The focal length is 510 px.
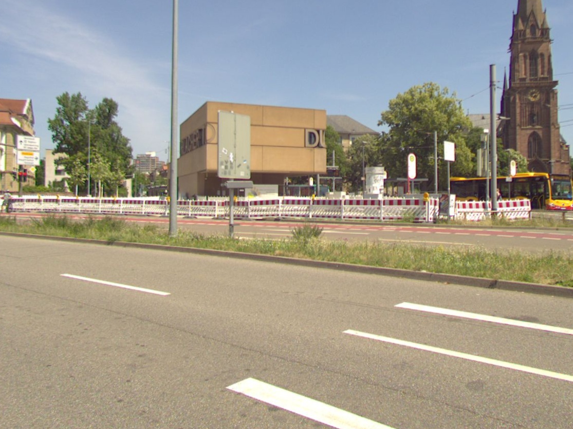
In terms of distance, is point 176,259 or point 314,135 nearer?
point 176,259

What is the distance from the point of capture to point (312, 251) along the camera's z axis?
11.3 m

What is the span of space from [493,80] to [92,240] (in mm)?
18156

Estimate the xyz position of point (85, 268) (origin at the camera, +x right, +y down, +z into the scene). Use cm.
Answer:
(-380, 99, 1000)

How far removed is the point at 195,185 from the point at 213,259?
29.1 metres

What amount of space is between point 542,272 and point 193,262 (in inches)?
252

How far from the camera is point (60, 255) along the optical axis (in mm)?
12409

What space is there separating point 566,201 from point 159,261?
35364 mm

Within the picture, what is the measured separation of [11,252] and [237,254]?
6.41m

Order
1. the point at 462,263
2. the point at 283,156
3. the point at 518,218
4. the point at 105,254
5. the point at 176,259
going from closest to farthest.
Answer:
the point at 462,263, the point at 176,259, the point at 105,254, the point at 518,218, the point at 283,156

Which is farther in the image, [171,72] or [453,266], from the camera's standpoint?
[171,72]

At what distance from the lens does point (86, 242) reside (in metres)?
14.5

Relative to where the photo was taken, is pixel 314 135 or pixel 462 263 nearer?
pixel 462 263

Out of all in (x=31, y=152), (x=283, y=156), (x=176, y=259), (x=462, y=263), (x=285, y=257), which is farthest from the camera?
(x=31, y=152)

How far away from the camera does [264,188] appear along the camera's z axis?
37.7 metres

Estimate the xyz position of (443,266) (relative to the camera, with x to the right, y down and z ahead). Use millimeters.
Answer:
(2676, 847, 8682)

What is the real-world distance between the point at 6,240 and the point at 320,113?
25.8 meters

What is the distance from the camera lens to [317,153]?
126 ft

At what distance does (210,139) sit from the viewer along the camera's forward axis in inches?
1400

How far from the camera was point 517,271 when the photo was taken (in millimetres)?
8331

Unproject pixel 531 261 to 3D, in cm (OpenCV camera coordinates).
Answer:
(450, 85, 932)

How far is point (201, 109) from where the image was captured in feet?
122

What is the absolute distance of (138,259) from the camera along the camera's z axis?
11.0 meters
